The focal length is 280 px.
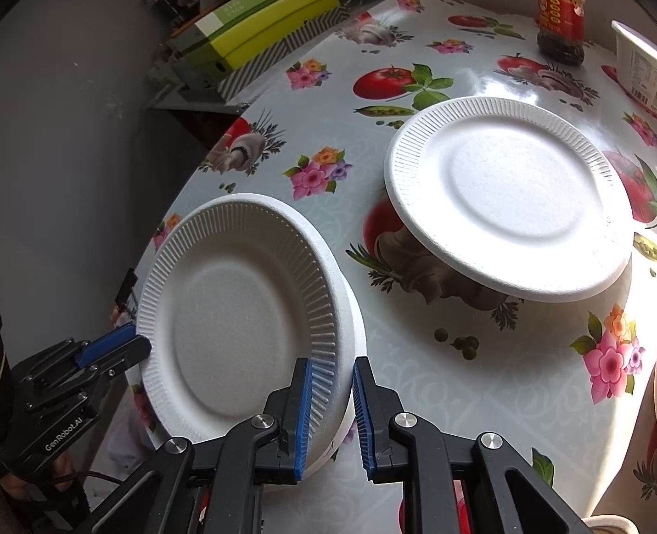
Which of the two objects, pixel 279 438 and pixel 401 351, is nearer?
pixel 279 438

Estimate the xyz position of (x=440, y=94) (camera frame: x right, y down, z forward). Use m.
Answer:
(0.102, -0.162, 0.211)

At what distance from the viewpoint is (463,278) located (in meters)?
0.15

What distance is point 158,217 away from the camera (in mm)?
989

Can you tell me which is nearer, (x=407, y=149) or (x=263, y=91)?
(x=407, y=149)

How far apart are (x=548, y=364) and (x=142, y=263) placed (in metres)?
0.39

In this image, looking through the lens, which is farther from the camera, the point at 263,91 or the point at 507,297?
the point at 263,91

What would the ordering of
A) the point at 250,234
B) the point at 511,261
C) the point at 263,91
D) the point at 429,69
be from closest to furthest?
1. the point at 511,261
2. the point at 250,234
3. the point at 429,69
4. the point at 263,91

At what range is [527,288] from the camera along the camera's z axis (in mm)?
108

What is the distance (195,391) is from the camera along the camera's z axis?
16.0cm

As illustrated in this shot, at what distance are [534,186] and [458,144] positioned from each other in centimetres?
6.2

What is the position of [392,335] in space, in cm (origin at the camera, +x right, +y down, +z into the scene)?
(3.5, 3.7, 14.9)

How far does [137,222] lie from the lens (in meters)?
0.93

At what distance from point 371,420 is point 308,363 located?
0.138 feet

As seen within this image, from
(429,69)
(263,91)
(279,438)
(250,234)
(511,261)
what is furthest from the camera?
(263,91)

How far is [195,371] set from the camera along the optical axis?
6.42 inches

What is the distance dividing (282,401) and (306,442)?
1.7 centimetres

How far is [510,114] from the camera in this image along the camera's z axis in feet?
0.54

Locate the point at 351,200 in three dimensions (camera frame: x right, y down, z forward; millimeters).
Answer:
(16, -47, 197)

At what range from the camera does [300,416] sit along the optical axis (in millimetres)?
78

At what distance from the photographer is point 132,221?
2.978 ft

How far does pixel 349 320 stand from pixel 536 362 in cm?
10.3

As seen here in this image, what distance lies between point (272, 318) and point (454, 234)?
0.351 ft
